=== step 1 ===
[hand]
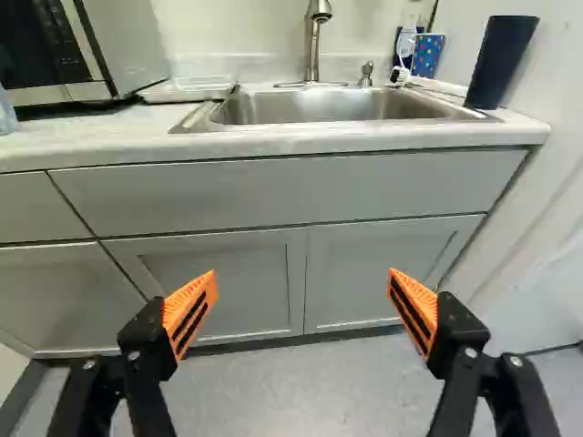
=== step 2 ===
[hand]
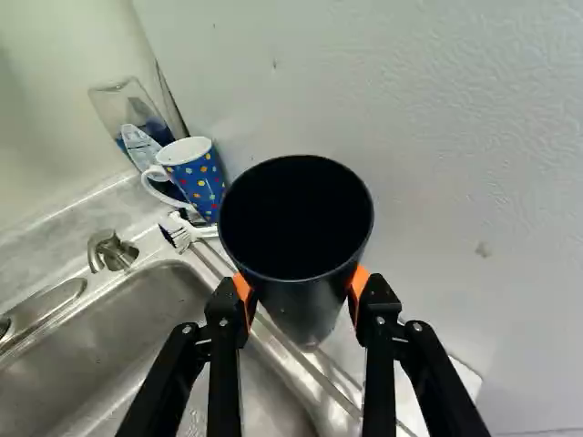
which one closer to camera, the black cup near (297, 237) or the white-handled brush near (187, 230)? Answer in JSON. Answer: {"result": "black cup"}
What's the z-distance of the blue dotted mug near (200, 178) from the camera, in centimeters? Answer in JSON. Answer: {"result_cm": 35.3}
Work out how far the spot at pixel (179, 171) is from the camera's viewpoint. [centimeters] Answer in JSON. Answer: {"result_cm": 33.2}
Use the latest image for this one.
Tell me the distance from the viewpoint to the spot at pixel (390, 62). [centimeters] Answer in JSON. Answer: {"result_cm": 12.7}
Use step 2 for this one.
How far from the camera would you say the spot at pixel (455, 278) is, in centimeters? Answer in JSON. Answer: {"result_cm": 18.3}
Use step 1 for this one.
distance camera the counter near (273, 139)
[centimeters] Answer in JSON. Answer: {"result_cm": 36.9}
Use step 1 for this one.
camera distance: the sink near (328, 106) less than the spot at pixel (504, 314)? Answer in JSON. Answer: {"result": false}
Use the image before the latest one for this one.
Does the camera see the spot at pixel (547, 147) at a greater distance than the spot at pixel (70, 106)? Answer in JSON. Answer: {"result": false}
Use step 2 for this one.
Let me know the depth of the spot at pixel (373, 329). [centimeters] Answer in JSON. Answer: {"result_cm": 11.8}
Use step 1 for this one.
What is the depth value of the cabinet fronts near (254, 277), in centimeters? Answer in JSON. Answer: {"result_cm": 58.7}
